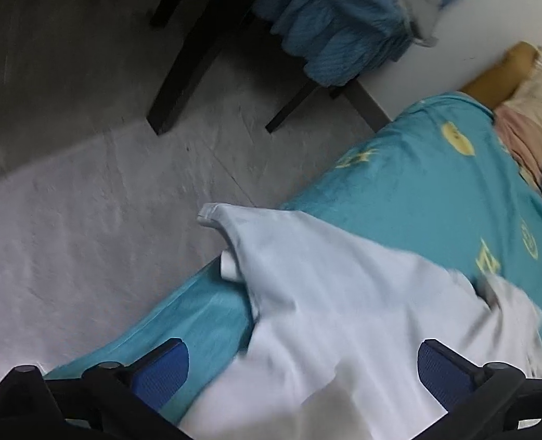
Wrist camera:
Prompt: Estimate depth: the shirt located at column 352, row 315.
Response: 22.1 centimeters

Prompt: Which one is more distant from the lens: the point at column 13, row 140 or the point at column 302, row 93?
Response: the point at column 302, row 93

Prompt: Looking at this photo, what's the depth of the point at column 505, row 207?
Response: 48.7 centimeters

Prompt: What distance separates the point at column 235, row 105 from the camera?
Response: 88.6 centimeters

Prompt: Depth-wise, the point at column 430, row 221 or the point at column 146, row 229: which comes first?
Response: the point at column 430, row 221

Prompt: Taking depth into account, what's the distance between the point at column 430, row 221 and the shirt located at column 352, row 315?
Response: 18.5 centimeters

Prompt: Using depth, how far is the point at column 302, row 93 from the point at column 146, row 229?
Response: 44.4 centimeters

